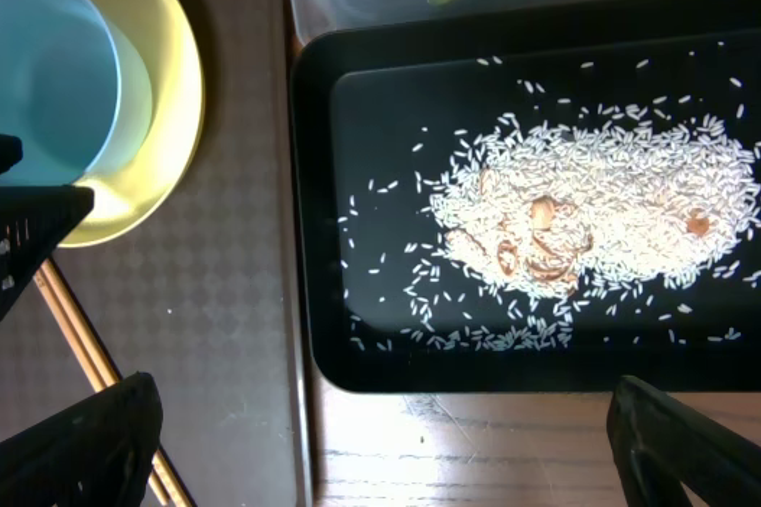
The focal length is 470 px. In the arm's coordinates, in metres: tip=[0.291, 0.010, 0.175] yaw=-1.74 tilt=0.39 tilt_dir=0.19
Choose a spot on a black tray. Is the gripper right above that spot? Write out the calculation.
Black tray: pixel (390, 81)
Going straight down, the gripper lands at: (424, 283)
Error right in the image ≈ -0.020 m
Error up in the image ≈ 0.116 m
Image right, in the arm's axes = (cos(yaw), sin(yaw)) = (cos(-1.74), sin(-1.74)) = (-0.168, -0.986)
Image up, in the arm's axes = (-sin(yaw), cos(yaw)) = (0.986, -0.168)
Move = error right × image right + error up × image up = -0.020 × (-0.168, -0.986) + 0.116 × (0.986, -0.168) = (0.118, 0.000) m
New position = tip + move = (0.291, 0.010) + (0.118, 0.000) = (0.409, 0.010) m
Length of the move = √(0.118² + 0.000²) = 0.118 m
Lined up (within 0.02 m)? 0.118 ≥ 0.02, so no
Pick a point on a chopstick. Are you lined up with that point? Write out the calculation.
Chopstick: pixel (96, 363)
Going straight down, the gripper lands at: (424, 283)
Error right in the image ≈ -0.221 m
Error up in the image ≈ -0.060 m
Image right, in the arm's axes = (cos(yaw), sin(yaw)) = (cos(-1.74), sin(-1.74)) = (-0.168, -0.986)
Image up, in the arm's axes = (-sin(yaw), cos(yaw)) = (0.986, -0.168)
Move = error right × image right + error up × image up = -0.221 × (-0.168, -0.986) + (-0.060) × (0.986, -0.168) = (-0.022, 0.228) m
New position = tip + move = (0.291, 0.010) + (-0.022, 0.228) = (0.269, 0.238) m
Length of the move = √((-0.022)² + 0.228²) = 0.229 m
Lined up (within 0.02 m)? 0.229 ≥ 0.02, so no
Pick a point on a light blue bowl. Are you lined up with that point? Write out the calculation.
Light blue bowl: pixel (44, 83)
Going straight down, the gripper lands at: (424, 283)
Error right in the image ≈ -0.244 m
Error up in the image ≈ 0.125 m
Image right, in the arm's axes = (cos(yaw), sin(yaw)) = (cos(-1.74), sin(-1.74)) = (-0.168, -0.986)
Image up, in the arm's axes = (-sin(yaw), cos(yaw)) = (0.986, -0.168)
Move = error right × image right + error up × image up = -0.244 × (-0.168, -0.986) + 0.125 × (0.986, -0.168) = (0.164, 0.220) m
New position = tip + move = (0.291, 0.010) + (0.164, 0.220) = (0.455, 0.230) m
Length of the move = √(0.164² + 0.220²) = 0.274 m
Lined up (within 0.02 m)? 0.274 ≥ 0.02, so no
